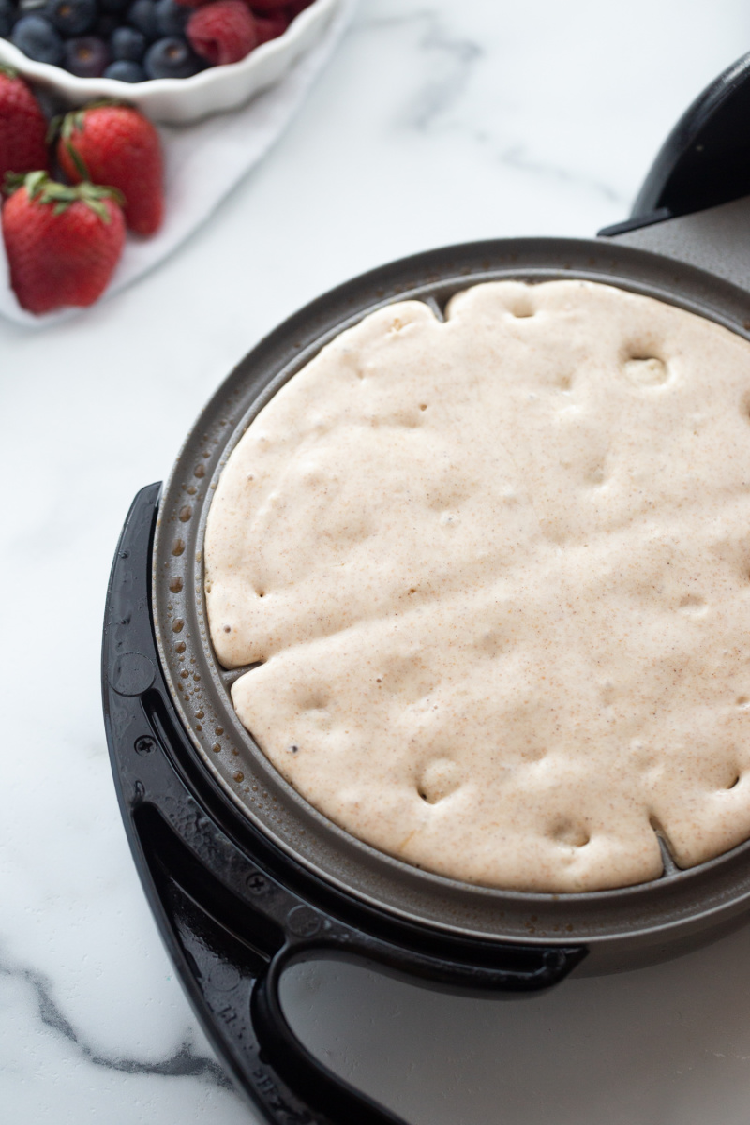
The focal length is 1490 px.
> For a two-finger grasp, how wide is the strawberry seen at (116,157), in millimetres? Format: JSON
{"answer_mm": 28}
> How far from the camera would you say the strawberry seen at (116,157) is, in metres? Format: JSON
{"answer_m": 0.422}
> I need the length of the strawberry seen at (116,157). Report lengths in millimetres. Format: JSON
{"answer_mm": 39}
